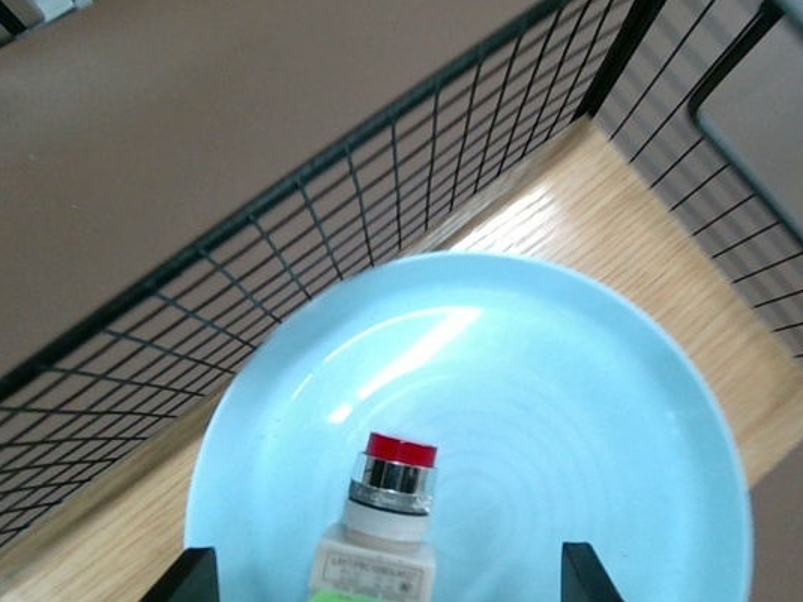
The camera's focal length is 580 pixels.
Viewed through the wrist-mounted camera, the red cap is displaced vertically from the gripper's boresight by 2.4cm up.
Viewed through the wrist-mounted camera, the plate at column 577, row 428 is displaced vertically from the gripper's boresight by 2.5cm up.
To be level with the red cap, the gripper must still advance 2.9cm.
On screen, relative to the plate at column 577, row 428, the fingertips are lower.
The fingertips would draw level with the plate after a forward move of 5.1cm.
